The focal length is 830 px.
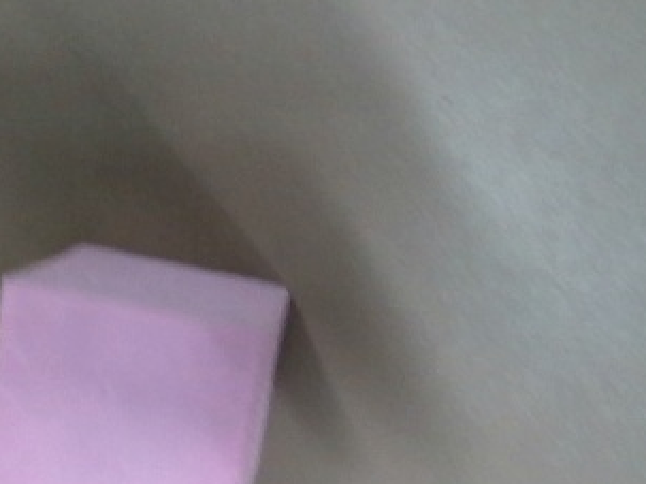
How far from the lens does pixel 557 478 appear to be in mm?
239

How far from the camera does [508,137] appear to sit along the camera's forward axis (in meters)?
0.228

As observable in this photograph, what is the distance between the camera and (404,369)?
0.237 m

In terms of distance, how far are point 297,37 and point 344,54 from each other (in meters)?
0.013

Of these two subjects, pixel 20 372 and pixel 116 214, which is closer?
pixel 20 372

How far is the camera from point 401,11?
225 millimetres

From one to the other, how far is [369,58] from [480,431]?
0.356ft

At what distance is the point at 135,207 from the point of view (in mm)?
234

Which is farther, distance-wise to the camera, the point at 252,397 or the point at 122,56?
the point at 122,56

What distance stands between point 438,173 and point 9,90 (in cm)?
12.2

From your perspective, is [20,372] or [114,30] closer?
[20,372]

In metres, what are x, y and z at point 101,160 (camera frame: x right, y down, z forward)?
(-0.063, -0.023, 0.233)

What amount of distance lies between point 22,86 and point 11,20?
18 mm

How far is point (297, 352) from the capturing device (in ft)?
0.778

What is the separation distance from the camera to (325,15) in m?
0.226

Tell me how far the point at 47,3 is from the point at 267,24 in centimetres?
6.1

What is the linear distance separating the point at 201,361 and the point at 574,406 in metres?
0.114

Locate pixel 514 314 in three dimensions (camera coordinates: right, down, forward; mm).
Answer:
(52, 20, 233)

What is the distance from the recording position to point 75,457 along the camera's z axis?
0.183 m

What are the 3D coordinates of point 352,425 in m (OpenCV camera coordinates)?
(0.008, 0.054, 0.239)

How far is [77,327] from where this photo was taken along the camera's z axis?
0.588 feet
